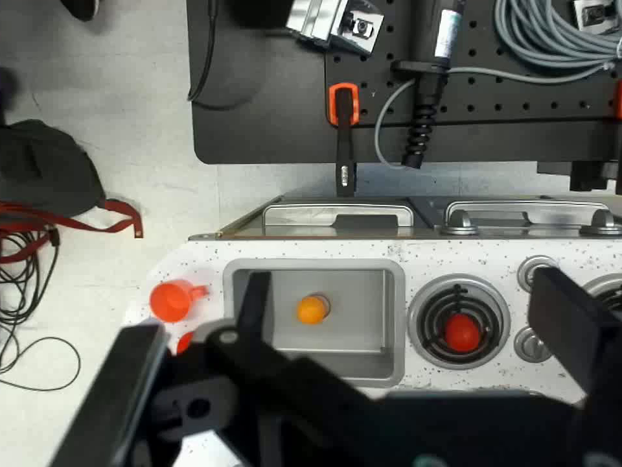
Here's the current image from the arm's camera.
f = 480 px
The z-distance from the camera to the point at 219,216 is 128 cm.
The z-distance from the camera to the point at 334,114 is 48 cm.
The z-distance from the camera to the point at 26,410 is 149 cm.
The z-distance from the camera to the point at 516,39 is 45 cm.
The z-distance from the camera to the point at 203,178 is 126 cm.
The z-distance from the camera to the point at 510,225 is 71 cm.
